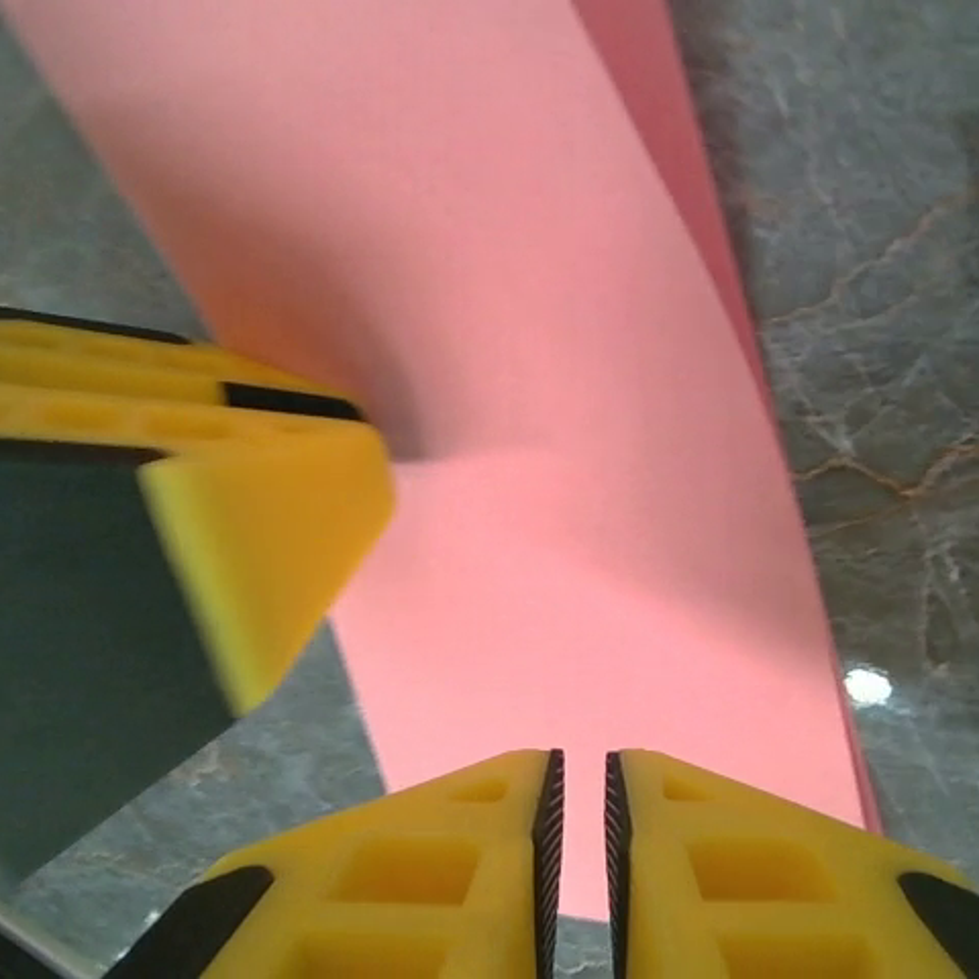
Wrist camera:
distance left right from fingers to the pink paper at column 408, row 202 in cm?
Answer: It comes to 2.6 centimetres to the left.
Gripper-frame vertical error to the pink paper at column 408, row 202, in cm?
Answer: It's 5.8 centimetres up in the gripper's frame.
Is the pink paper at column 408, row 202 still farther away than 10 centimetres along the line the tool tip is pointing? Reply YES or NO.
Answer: NO.
